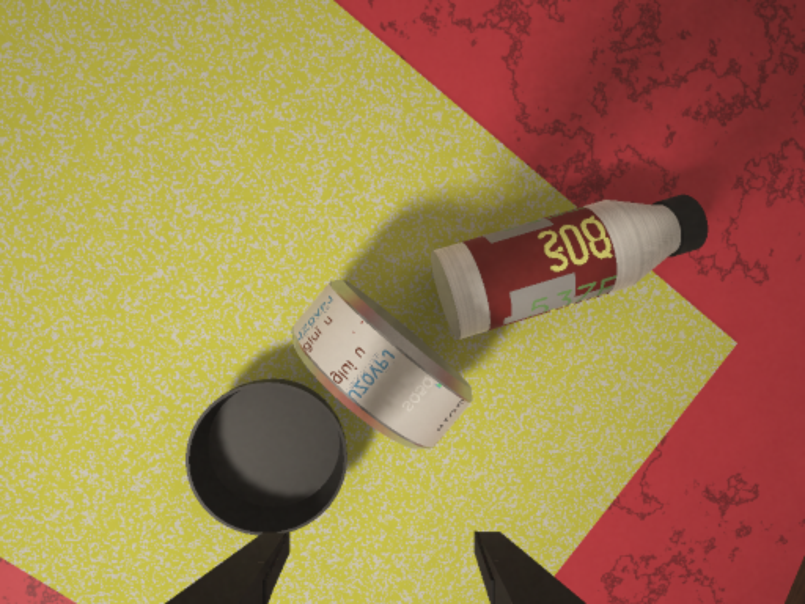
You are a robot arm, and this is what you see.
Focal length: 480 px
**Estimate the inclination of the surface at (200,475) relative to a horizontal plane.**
82 deg.

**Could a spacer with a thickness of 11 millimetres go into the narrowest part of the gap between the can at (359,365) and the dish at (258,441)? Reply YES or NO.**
YES.

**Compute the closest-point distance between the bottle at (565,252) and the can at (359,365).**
13 millimetres.

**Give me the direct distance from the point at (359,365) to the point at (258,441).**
110 millimetres.

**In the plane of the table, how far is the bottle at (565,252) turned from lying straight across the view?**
16 deg.

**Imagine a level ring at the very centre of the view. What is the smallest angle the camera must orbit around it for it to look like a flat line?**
83 deg.

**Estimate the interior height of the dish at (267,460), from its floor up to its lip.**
20 millimetres.

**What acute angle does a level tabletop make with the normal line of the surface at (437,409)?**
56 deg.

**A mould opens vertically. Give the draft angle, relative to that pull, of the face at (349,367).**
69 deg.

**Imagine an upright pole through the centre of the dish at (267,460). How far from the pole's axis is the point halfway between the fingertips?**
55 millimetres.

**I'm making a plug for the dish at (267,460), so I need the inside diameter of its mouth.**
76 millimetres.

